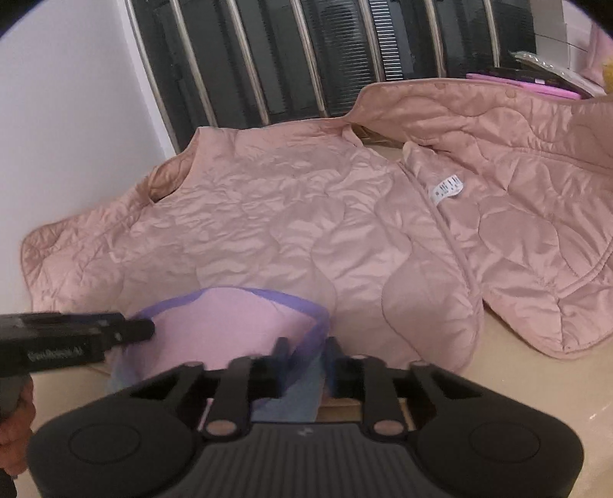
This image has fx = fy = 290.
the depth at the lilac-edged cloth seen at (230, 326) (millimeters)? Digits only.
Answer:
201
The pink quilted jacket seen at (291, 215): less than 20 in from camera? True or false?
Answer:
true
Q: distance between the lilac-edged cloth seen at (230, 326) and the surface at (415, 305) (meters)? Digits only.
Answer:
0.130
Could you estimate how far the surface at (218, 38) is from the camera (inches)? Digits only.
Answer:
18.5
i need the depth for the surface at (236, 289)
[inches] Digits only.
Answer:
9.1
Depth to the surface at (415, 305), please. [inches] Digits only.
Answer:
6.9
